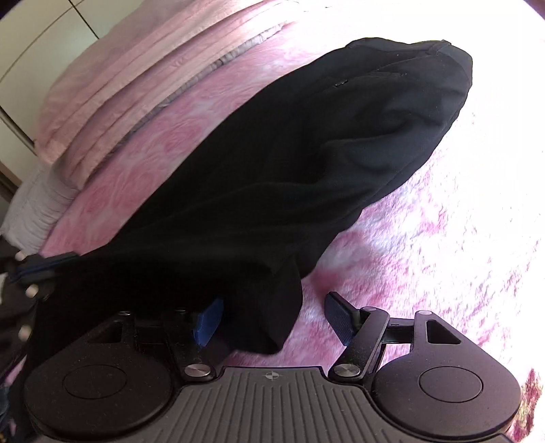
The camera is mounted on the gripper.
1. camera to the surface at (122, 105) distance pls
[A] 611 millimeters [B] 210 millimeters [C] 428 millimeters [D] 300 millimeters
C
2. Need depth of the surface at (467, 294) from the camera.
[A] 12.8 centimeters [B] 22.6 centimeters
A
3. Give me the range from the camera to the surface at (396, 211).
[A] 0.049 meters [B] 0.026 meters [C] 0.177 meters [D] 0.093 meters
C
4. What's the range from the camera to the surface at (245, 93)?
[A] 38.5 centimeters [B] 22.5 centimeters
A
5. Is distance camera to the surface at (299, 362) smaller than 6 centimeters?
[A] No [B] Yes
A
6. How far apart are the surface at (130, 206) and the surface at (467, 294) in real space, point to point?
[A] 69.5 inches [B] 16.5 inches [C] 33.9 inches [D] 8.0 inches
B
